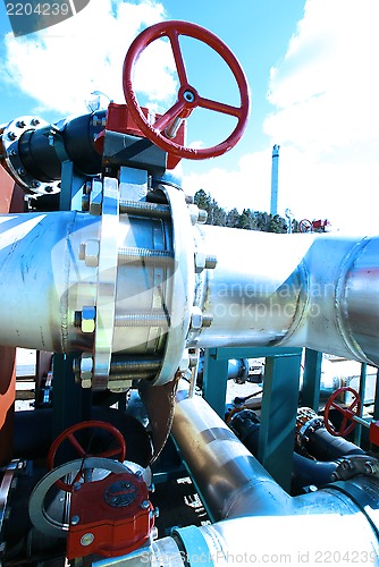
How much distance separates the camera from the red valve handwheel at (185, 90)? 0.929 m
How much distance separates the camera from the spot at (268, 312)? 0.941 m
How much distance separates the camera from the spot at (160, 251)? 0.757 m
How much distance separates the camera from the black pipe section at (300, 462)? 1.879 m
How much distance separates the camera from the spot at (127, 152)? 0.913 m
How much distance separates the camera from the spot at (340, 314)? 0.938 m
